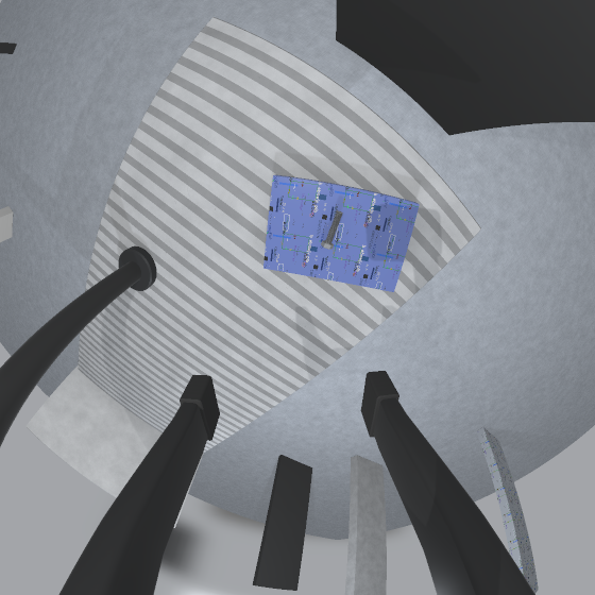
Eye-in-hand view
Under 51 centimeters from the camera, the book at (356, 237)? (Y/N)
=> Y
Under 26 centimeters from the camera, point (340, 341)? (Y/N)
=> N
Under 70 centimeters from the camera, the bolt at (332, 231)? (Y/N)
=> Y
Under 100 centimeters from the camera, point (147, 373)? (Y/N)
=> Y
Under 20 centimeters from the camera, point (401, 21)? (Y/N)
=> N
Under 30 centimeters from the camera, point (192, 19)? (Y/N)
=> N
